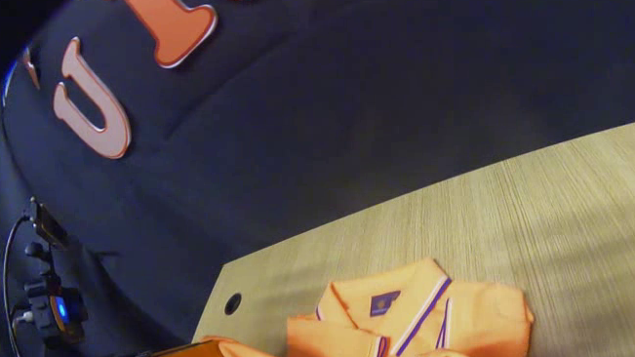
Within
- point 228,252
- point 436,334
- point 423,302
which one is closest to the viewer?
point 436,334

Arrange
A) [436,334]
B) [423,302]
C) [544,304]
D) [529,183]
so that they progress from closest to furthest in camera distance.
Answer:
[544,304]
[436,334]
[423,302]
[529,183]

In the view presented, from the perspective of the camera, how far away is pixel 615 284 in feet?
0.476

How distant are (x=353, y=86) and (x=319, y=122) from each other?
0.232ft

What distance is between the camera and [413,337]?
0.237m

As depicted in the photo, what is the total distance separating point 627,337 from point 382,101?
35.8 centimetres

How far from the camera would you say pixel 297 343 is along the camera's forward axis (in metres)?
0.326

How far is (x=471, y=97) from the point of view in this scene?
1.031 ft

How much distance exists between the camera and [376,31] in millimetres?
292

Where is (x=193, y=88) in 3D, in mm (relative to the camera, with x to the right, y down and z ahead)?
(-179, -143, 391)

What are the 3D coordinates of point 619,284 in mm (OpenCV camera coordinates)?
(227, 85, 142)

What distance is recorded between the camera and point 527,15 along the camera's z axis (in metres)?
0.225

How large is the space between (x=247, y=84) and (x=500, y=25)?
292 mm

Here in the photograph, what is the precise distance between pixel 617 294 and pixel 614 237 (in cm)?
6.7

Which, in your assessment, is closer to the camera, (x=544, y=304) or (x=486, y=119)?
(x=544, y=304)

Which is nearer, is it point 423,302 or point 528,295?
point 528,295

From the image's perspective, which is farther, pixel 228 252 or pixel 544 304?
pixel 228 252

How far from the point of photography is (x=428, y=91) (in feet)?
1.067

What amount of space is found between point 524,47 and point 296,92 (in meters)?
0.259

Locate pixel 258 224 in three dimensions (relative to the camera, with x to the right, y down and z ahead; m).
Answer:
(-0.114, 0.093, 0.587)

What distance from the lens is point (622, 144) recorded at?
0.244 metres

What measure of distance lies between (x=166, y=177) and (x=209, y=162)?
0.126m

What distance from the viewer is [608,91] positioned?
0.789 feet
